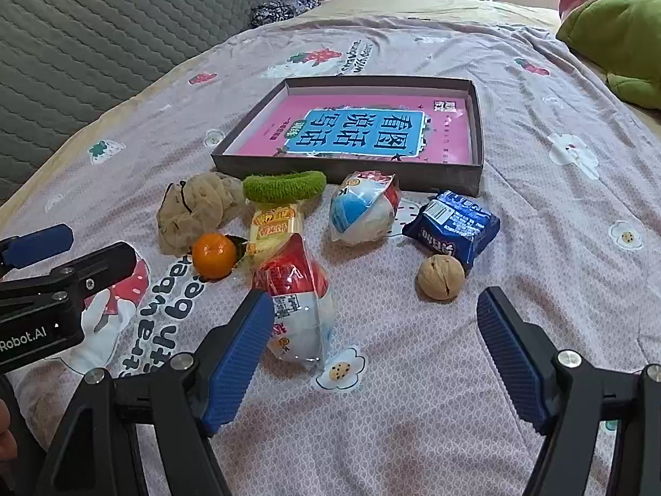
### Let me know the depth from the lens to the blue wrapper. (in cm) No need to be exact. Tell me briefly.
25 cm or so.

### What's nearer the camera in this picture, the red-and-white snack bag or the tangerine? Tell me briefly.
The red-and-white snack bag is closer.

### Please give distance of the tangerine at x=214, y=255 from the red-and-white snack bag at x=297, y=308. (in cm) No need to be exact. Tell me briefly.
~11 cm

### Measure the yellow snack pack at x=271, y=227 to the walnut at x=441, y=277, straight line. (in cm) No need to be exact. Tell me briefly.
Best guess: 13 cm.

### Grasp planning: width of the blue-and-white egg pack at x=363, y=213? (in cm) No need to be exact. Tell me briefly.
My estimate is 5 cm.

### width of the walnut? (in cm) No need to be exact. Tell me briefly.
Best guess: 3 cm.

